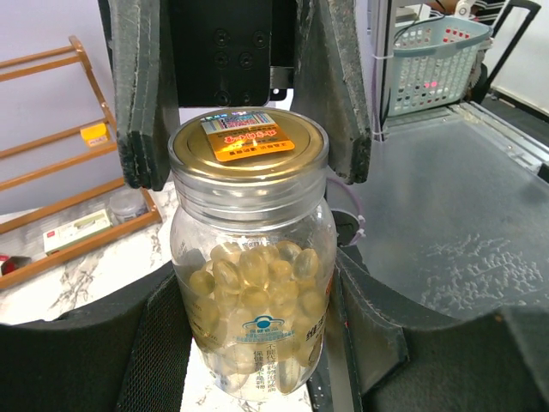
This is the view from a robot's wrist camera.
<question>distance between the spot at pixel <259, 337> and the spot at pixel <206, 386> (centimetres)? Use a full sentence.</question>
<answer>Taking depth into account, the spot at pixel <259, 337> and the spot at pixel <206, 386> are 35.9 cm apart.</answer>
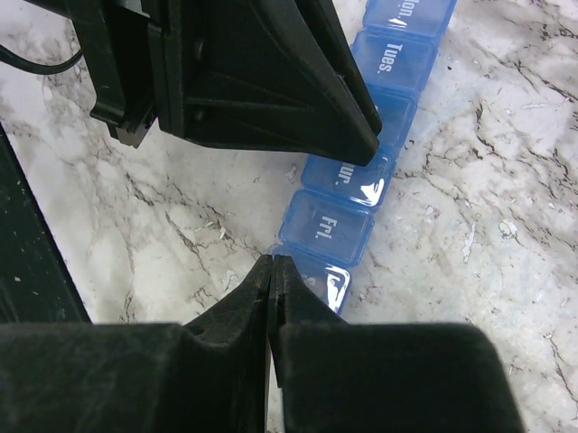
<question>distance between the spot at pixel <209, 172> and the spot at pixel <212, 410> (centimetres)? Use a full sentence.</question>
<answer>Taking depth into account, the spot at pixel <209, 172> and the spot at pixel <212, 410> are 17.6 cm apart.</answer>
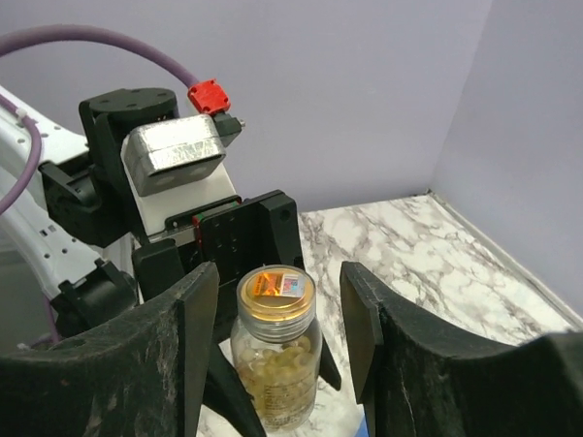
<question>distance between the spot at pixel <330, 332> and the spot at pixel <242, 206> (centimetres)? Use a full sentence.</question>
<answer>Taking depth into account, the spot at pixel <330, 332> and the spot at pixel <242, 206> are 42.6 cm apart.</answer>
